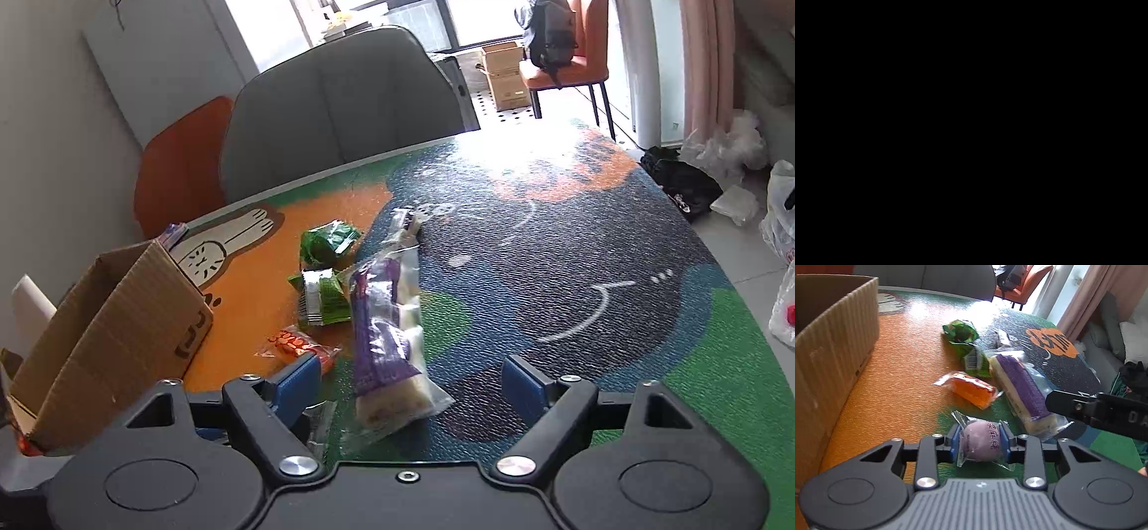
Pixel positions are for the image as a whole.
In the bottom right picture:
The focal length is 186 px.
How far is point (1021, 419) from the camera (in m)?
0.182
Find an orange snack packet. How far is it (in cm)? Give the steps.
Pixel: (973, 390)
Edges: (962, 397), (973, 376)
Span in the image = √((973 − 962)² + (397 − 376)²) = 24 px
Physical span ≈ 2.5 cm
Depth = focal length × physical span ÷ span in the image = 186 × 2.5 ÷ 24 = 19.4 cm
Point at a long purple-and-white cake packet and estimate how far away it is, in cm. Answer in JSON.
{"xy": [1021, 386], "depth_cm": 19.6}
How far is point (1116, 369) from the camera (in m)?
1.324
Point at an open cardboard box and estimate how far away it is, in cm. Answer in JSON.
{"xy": [826, 356], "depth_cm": 9.7}
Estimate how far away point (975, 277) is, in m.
0.522
